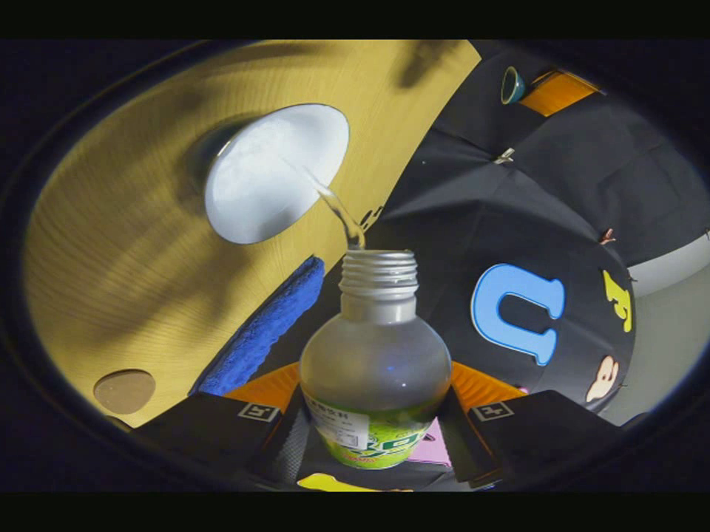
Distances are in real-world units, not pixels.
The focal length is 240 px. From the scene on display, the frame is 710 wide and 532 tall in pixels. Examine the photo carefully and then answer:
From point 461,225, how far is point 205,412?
0.761 metres

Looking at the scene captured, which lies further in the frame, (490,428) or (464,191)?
(464,191)

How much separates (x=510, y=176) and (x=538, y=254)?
344 mm

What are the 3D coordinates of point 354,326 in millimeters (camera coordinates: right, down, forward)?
(0, 26, 91)

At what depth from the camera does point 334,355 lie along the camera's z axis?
86mm

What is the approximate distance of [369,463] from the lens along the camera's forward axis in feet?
0.304

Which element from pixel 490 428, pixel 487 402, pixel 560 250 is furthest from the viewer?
pixel 560 250

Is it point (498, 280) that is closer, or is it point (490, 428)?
point (490, 428)

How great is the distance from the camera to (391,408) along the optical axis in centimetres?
7.6

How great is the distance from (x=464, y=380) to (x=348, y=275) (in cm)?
8.0

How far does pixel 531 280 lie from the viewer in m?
0.585

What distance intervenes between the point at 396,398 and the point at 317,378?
0.032 metres

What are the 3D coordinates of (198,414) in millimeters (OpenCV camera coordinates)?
(-61, 60, 59)

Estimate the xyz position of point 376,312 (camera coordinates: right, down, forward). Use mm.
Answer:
(8, 19, 90)

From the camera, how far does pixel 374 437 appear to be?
0.081 meters

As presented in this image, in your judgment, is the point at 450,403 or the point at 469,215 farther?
the point at 469,215

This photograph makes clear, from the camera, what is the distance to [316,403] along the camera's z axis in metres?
0.087

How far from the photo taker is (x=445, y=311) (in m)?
0.621

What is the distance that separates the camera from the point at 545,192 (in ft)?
2.183

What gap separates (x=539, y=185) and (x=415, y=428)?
997 mm

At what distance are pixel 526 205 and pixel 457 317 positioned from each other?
520 mm

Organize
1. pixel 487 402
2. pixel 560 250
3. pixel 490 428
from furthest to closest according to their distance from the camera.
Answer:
pixel 560 250 → pixel 487 402 → pixel 490 428

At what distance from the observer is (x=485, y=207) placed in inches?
27.25
